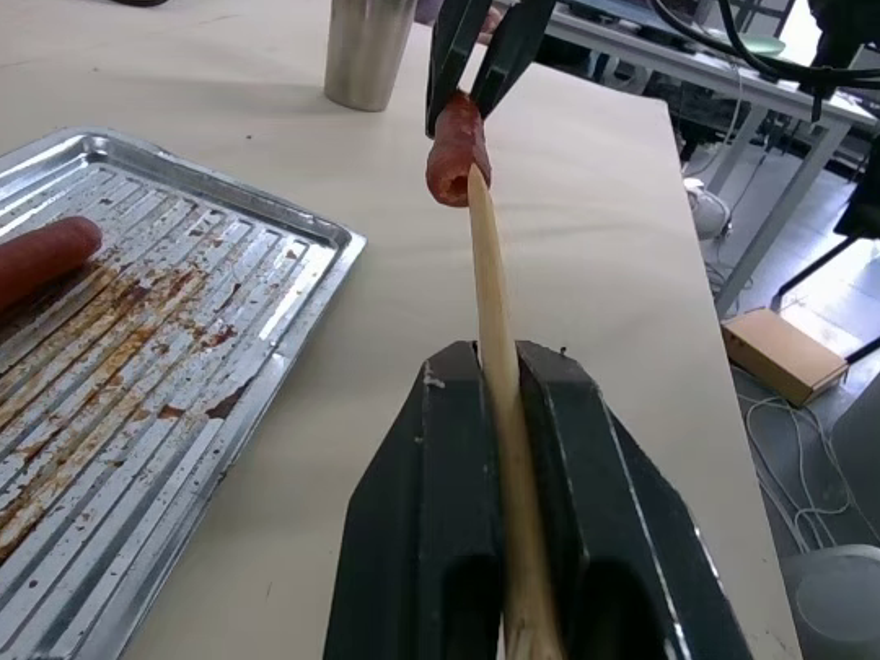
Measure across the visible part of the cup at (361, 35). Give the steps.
Actual span ≈ 5.1 cm
Edge pixels: (329, 25), (404, 48)
Apparent span = √((404 − 329)² + (48 − 25)²) = 78 px
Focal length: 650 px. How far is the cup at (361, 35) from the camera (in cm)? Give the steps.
Depth = focal length × actual span / apparent span = 650 × 5.1 / 78 = 42.5 cm
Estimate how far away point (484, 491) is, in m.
0.063
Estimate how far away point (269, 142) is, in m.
0.371
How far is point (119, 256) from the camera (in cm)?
23.7
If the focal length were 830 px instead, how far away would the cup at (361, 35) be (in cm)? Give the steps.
Depth = focal length × actual span / apparent span = 830 × 5.1 / 78 = 54.3 cm
